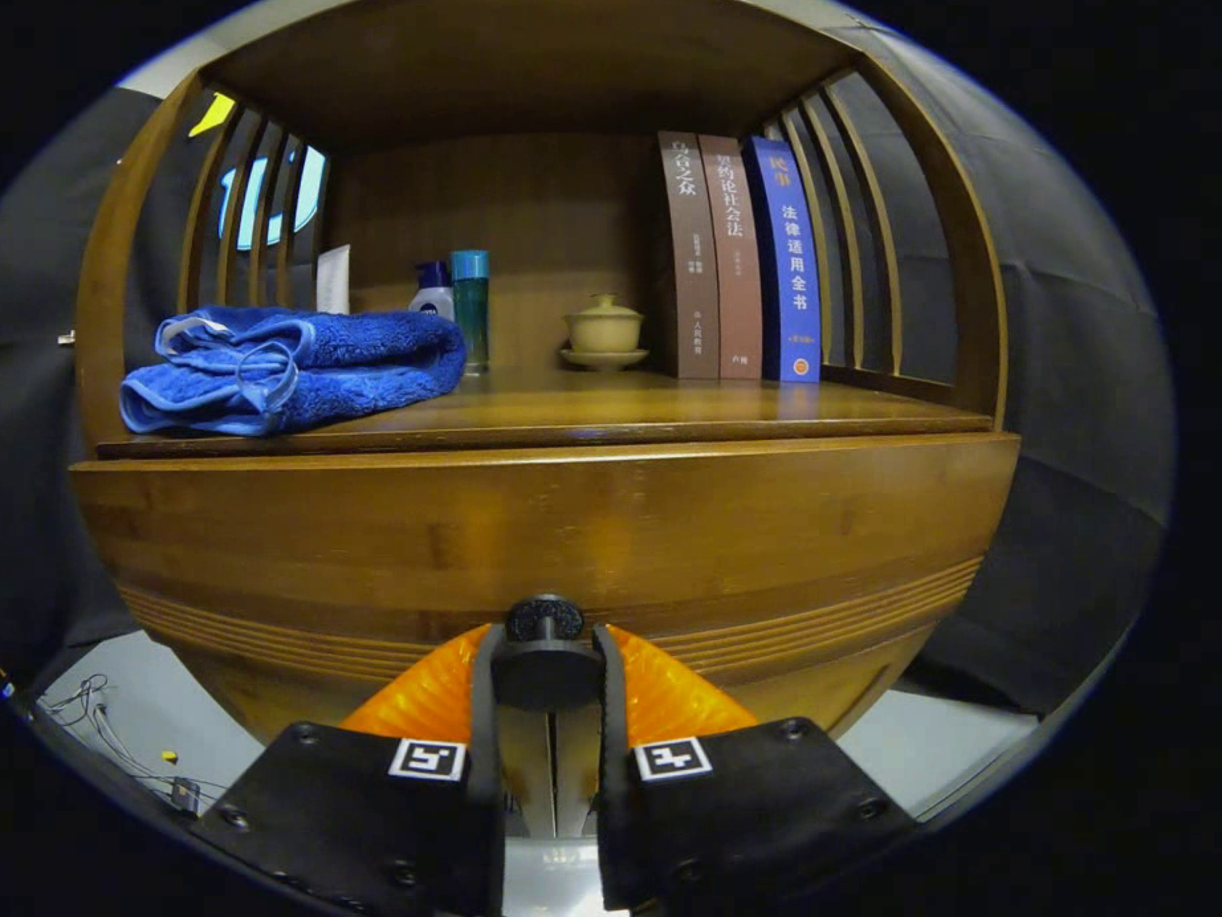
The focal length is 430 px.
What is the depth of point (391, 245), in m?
0.435
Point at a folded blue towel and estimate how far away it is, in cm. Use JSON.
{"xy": [293, 366], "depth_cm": 14.0}
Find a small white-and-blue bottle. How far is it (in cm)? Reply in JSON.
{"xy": [432, 290], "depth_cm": 40.9}
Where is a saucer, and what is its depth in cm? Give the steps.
Pixel: (605, 363)
Endpoints: (566, 359), (639, 359)
Apparent size = 639 − 566 = 73 px
Real size ≈ 6.9 cm
Depth = focal length × real size ÷ apparent size = 430 × 6.9 ÷ 73 = 40.6 cm
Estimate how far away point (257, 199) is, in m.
0.267
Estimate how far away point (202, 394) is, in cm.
14.4
